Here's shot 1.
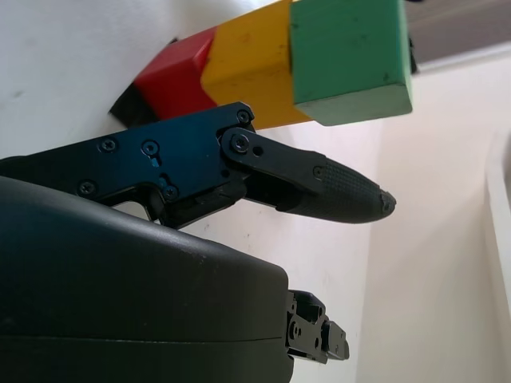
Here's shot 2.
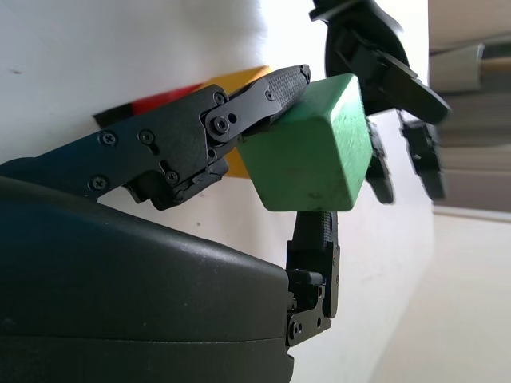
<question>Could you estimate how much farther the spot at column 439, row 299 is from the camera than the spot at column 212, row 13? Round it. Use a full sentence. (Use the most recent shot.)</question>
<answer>Along the viewing axis, the spot at column 439, row 299 lies beyond the spot at column 212, row 13 by 17 inches.</answer>
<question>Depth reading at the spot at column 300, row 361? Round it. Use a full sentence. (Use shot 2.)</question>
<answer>Seen from the camera, the spot at column 300, row 361 lies at a depth of 16 inches.</answer>
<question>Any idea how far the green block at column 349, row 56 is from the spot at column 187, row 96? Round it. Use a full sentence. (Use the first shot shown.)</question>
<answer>The actual distance between the green block at column 349, row 56 and the spot at column 187, row 96 is close to 4 inches.</answer>
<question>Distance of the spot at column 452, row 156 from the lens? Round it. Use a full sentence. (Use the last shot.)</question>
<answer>The distance between the camera and the spot at column 452, row 156 comes out to 40 inches.</answer>
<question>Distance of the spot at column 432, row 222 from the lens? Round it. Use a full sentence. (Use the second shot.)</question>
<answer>The camera sees the spot at column 432, row 222 at a depth of 29 inches.</answer>
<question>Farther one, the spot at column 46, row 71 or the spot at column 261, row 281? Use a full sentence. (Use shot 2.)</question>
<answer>Of the spot at column 46, row 71 and the spot at column 261, row 281, the one farther from the camera is the spot at column 46, row 71.</answer>
